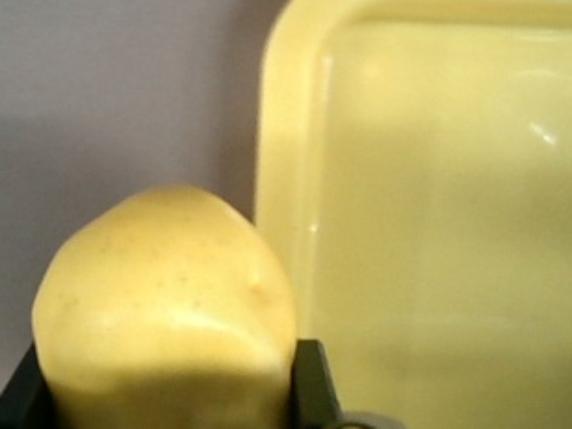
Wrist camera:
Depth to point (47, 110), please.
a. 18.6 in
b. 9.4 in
b. 9.4 in
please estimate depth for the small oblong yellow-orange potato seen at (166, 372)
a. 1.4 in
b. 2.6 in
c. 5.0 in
c. 5.0 in
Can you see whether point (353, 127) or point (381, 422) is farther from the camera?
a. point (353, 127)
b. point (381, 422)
a. point (353, 127)
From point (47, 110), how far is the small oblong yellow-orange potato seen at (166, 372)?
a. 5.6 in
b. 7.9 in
a. 5.6 in
